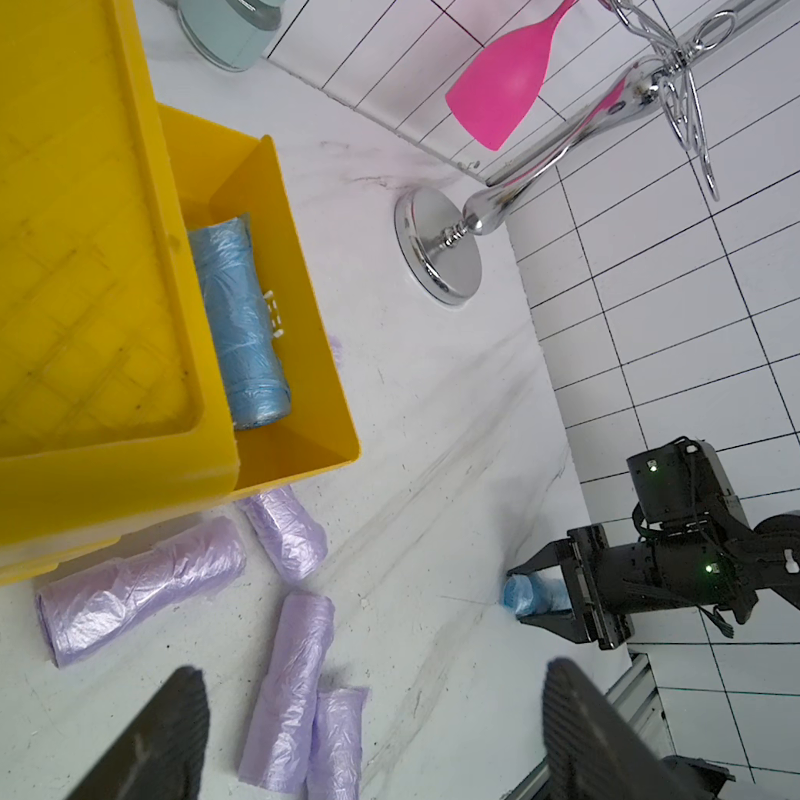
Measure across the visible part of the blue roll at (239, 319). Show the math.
Physical span ≈ 10.8 cm
Endpoints: (217, 224), (265, 424)
Span in the image = sqrt((265 - 217)^2 + (424 - 224)^2) = 206 px
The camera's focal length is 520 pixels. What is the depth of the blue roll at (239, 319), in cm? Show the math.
Distance from the camera = focal length * physical span / span in the image = 520 * 10.8 / 206 = 27.3 cm
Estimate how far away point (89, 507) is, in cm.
10.0
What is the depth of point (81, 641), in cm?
25.9
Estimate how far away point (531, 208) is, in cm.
88.3
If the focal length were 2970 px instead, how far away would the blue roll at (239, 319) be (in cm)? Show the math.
Distance from the camera = focal length * physical span / span in the image = 2970 * 10.8 / 206 = 155.7 cm
